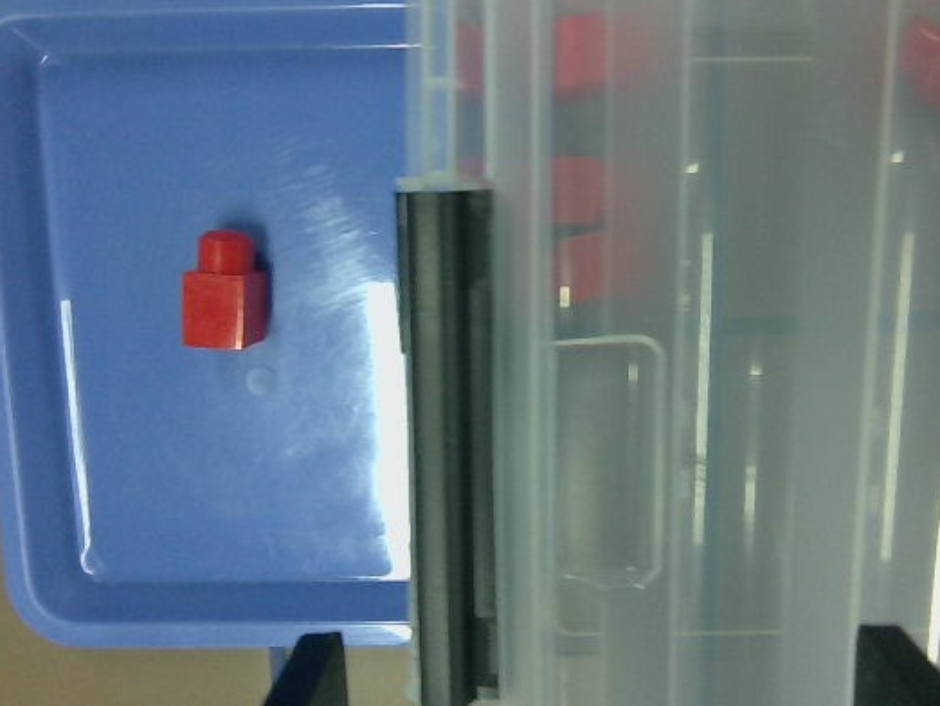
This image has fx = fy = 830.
Determine the length of the red block at <224, 290>. [mm] A rough figure will do. -> 57
How wide does the hand have to open to take the red block at <224, 290> (mm)? A rough figure will do. -> 40
how far away is the red block at <224, 290> from the camera in this shot
[mm] A rough figure will do. -> 403
Range to the blue tray at <195, 497> (mm)? A rough figure will do. -> 452
